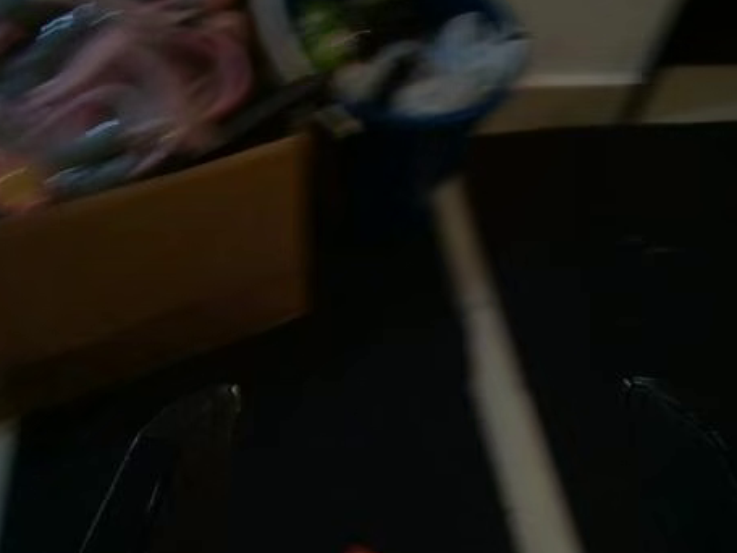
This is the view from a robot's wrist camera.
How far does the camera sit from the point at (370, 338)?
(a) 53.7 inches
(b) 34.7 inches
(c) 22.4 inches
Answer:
b
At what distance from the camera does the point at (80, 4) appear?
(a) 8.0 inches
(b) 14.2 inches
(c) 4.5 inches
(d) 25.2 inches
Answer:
d
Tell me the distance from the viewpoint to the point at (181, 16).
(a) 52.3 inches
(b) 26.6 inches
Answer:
b
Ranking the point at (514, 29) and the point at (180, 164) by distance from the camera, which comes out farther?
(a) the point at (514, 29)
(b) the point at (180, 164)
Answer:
a
